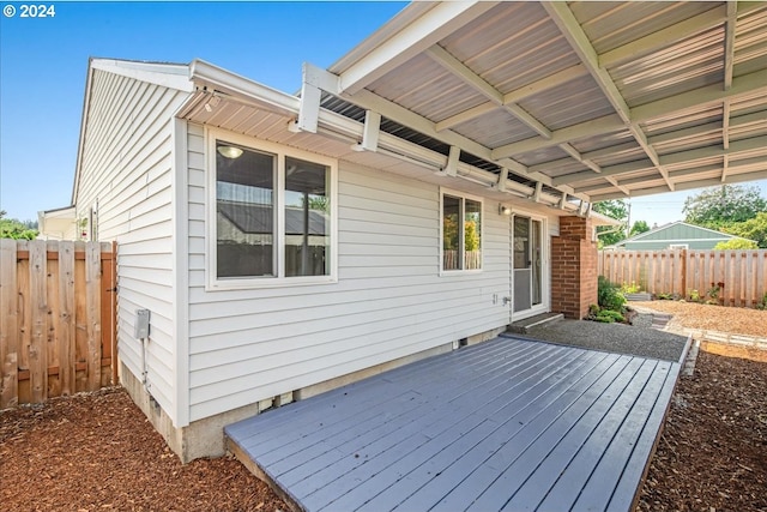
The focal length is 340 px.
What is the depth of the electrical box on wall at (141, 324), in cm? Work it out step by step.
Edges: (142, 308), (141, 340)
True size ≈ 28.9 cm
Size in the image = √((142 − 141)² + (340 − 308)²) = 32 px
Depth = focal length × true size / size in the image = 340 × 28.9 / 32 = 307.1 cm
